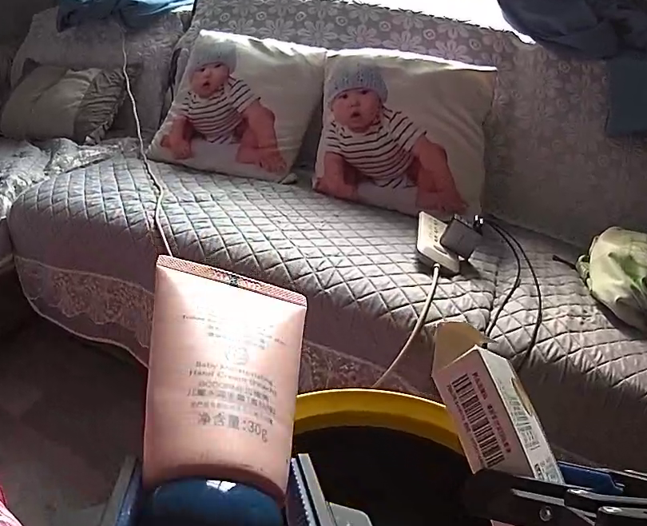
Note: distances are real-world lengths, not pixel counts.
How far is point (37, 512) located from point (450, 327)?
87.1 centimetres

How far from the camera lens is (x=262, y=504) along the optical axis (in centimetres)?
9.5

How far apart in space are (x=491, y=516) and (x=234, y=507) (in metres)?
0.119

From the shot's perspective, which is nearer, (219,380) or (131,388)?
(219,380)

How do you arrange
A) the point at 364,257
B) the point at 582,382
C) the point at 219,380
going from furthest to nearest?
the point at 364,257
the point at 582,382
the point at 219,380

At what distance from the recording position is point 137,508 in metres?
0.090

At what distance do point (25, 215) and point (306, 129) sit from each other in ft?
2.215

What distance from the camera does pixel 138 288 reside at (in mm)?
828

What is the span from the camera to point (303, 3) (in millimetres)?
1264

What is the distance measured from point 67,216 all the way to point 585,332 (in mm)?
942

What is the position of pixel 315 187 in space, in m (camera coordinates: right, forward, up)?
(-0.014, 1.095, 0.169)

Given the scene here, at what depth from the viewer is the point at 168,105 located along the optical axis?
1.376 m

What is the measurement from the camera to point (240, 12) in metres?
1.310

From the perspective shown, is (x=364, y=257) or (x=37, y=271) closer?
(x=364, y=257)

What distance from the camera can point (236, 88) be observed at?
1124 mm

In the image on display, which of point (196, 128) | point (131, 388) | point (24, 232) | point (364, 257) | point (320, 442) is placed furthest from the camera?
point (196, 128)

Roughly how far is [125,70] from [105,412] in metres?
1.042

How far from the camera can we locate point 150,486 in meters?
0.093

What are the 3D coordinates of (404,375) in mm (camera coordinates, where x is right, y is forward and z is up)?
(115, 665, -151)

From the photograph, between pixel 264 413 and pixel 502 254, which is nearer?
pixel 264 413

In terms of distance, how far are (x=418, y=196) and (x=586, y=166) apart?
451mm

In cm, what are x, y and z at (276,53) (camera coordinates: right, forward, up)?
(-9.3, 115.2, 52.7)

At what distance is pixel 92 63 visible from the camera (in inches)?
54.76
